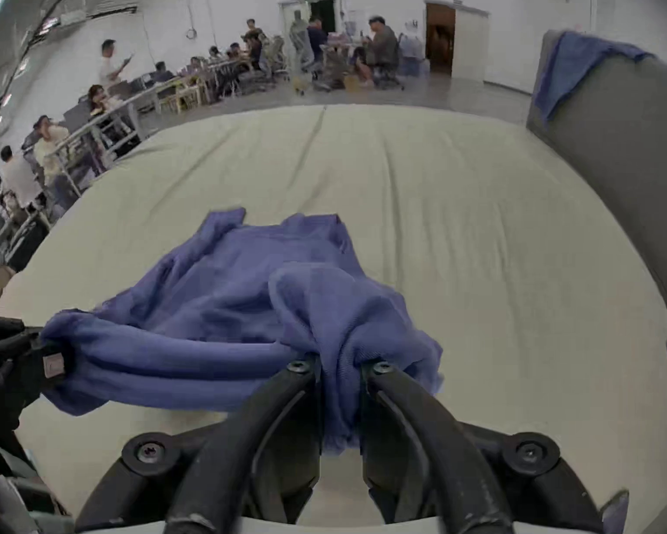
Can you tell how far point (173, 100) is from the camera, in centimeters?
About 352.5 centimeters
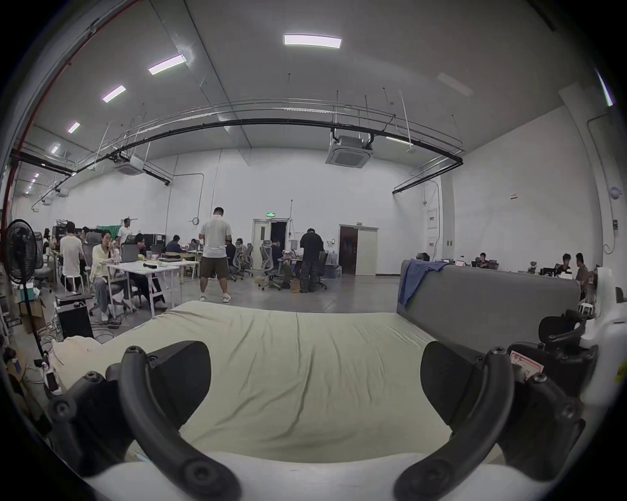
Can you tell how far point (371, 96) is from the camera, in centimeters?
About 377.1 centimeters
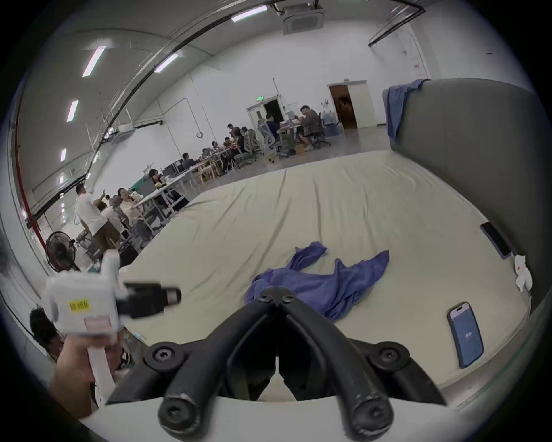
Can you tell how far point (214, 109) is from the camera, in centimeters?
About 574.0 centimeters
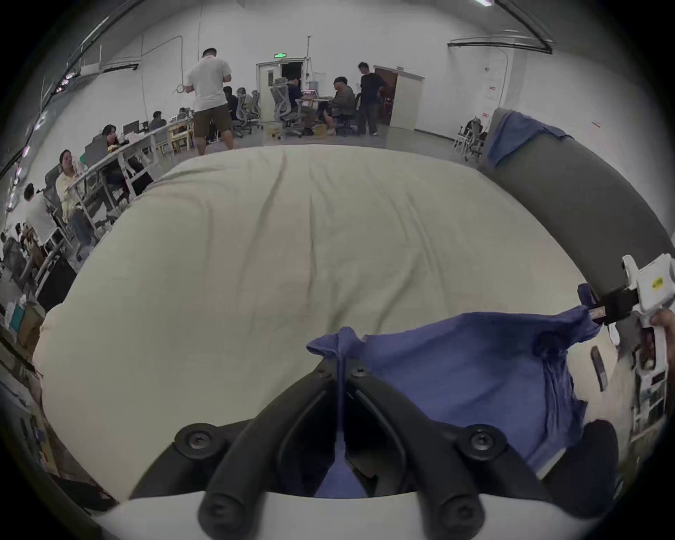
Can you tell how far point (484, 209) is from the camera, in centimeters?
About 62.4 centimeters
